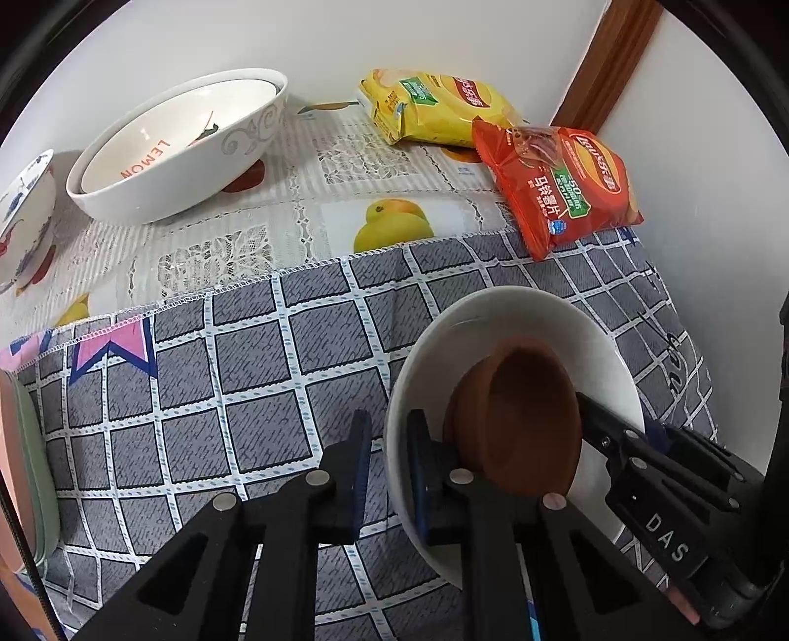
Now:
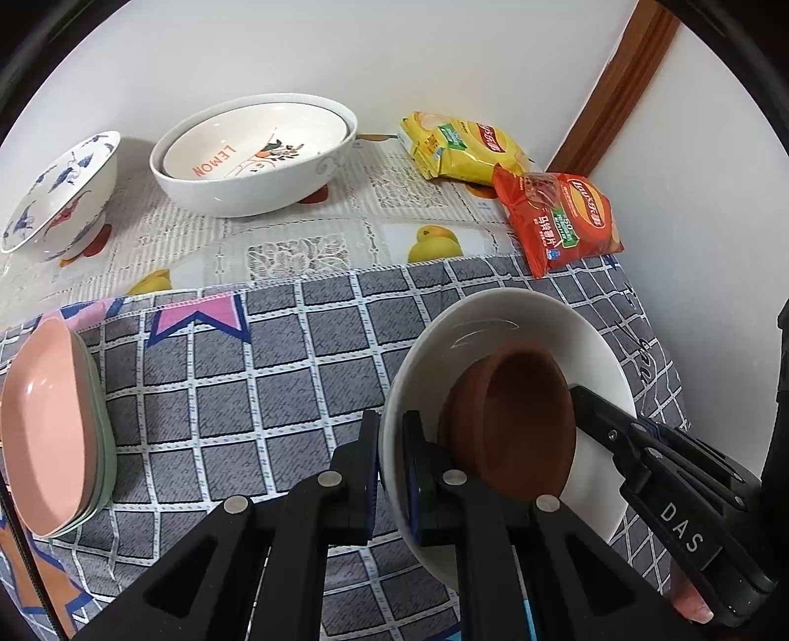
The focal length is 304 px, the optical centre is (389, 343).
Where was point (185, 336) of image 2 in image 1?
[100, 371]
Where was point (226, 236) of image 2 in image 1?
[144, 246]
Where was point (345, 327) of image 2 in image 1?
[261, 351]
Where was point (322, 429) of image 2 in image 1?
[233, 487]
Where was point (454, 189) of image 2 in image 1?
[427, 154]
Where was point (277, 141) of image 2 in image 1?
[214, 125]
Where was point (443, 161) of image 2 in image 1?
[406, 120]
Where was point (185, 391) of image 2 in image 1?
[102, 434]
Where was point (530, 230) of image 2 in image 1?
[524, 196]
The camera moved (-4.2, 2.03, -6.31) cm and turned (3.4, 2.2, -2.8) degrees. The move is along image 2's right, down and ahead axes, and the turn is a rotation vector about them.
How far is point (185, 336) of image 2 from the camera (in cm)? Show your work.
Match in image 1: (100, 371)
Lens distortion: too large to triangulate
Depth ≈ 17.7 cm
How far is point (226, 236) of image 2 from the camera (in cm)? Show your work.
Match in image 1: (144, 246)
Lens distortion: too large to triangulate
Depth ≈ 22.1 cm
